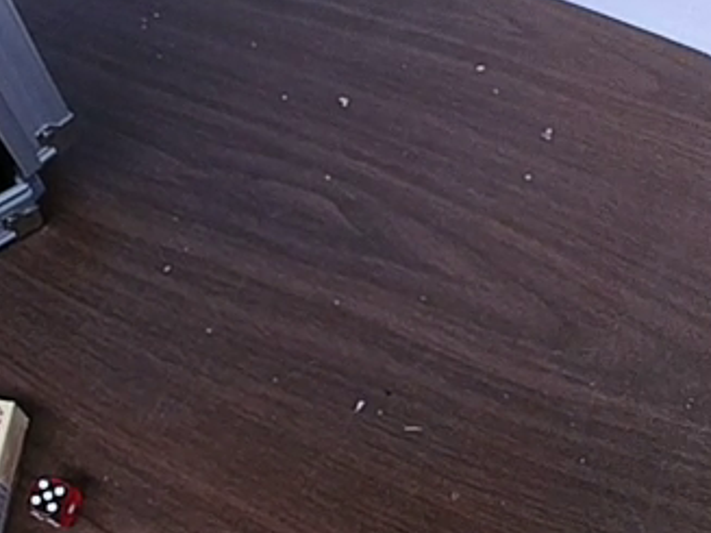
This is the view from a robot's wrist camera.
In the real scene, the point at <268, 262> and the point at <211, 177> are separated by 0.057 m, point to point.
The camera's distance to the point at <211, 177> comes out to 0.355 m.
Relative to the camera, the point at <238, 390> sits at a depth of 0.296 m.
